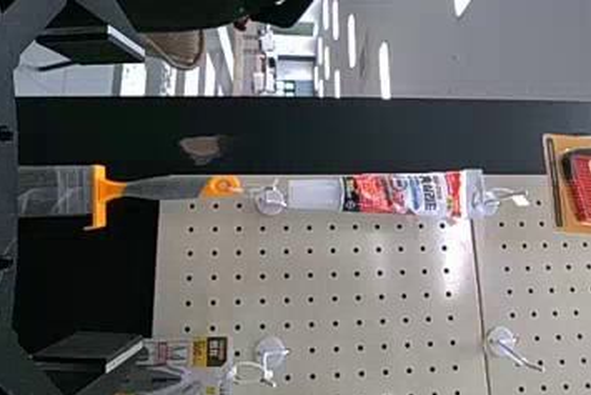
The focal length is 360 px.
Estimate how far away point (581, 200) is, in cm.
40.5
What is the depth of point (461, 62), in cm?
231.1
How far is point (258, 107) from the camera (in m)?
0.518
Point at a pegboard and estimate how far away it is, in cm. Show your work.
Location: (350, 284)
Edges: (155, 299), (475, 299)
Span in the image = 475 − 155 = 320 px
True span ≈ 39.2 cm
Distance from the camera = focal length × true span ÷ span in the image = 360 × 39.2 ÷ 320 = 44.1 cm
